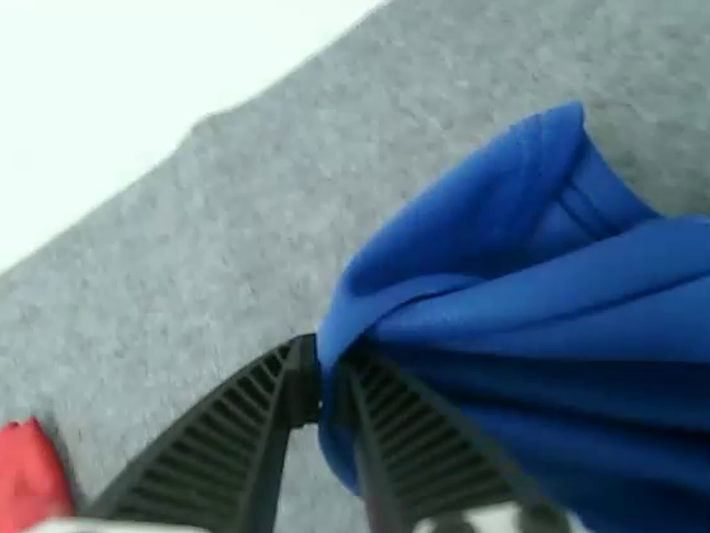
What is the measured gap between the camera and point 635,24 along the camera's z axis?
26.2 centimetres

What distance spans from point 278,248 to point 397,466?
238 millimetres

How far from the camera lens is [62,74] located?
1.072ft

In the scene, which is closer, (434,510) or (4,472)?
(434,510)

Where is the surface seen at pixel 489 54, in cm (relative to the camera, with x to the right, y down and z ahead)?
(7.0, -11.0, 29.6)

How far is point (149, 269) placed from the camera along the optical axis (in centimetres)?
36.9

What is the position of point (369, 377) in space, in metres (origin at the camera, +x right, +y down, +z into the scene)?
(0.003, 0.023, 0.120)

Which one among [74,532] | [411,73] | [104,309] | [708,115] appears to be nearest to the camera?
[74,532]

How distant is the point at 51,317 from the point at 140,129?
0.481ft

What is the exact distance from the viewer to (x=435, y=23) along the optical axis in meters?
0.321

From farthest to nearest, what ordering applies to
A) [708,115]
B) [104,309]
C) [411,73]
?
[104,309], [411,73], [708,115]

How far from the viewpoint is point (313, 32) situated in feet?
1.158

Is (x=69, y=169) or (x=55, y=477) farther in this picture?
(x=69, y=169)

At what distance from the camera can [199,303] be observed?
0.336m

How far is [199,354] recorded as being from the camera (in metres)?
0.323

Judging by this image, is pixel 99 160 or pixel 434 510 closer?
pixel 434 510

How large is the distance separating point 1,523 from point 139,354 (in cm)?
11.2

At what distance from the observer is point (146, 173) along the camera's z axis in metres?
0.405

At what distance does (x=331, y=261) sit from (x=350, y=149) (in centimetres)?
6.7

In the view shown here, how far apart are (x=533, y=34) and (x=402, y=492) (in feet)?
0.865

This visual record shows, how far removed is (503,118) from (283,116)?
0.466 ft

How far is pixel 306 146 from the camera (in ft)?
1.111

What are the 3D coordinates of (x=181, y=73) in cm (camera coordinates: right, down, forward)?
(-10.6, -11.8, 35.0)
